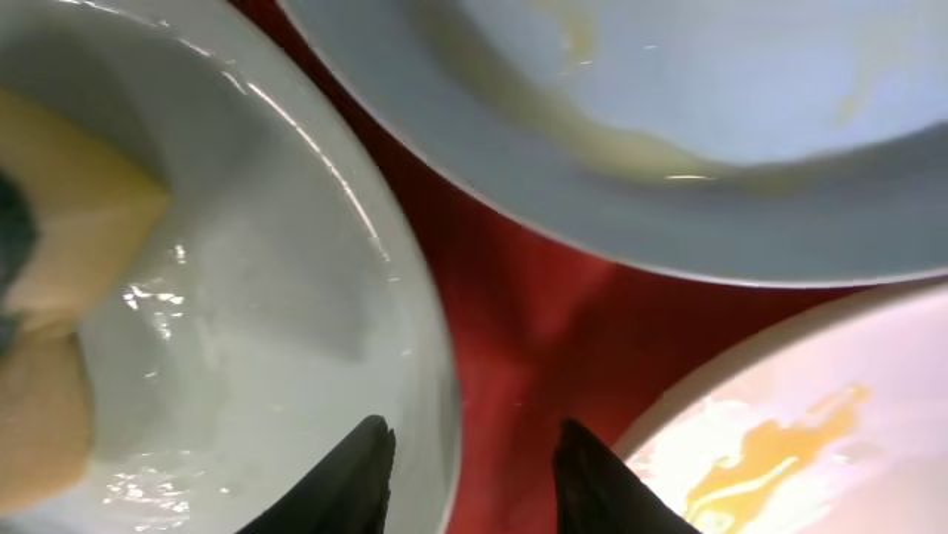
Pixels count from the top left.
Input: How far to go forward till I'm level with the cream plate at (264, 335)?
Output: Around 26mm to go.
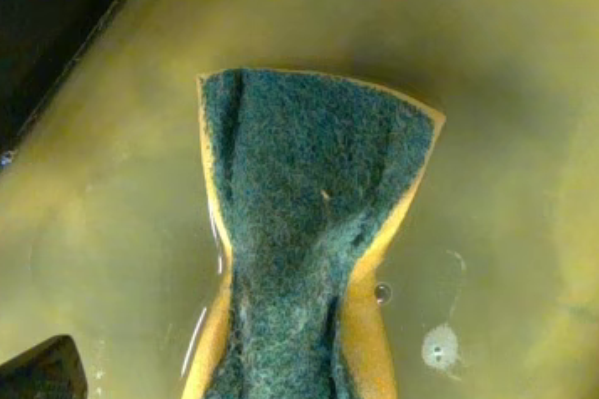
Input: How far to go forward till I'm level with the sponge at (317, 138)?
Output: Around 30mm to go.
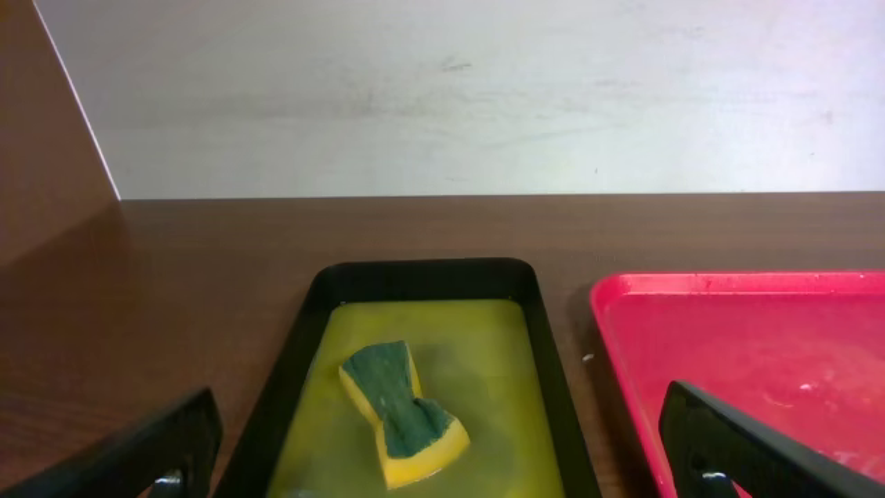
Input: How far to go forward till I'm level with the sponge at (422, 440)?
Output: Around 109mm to go.
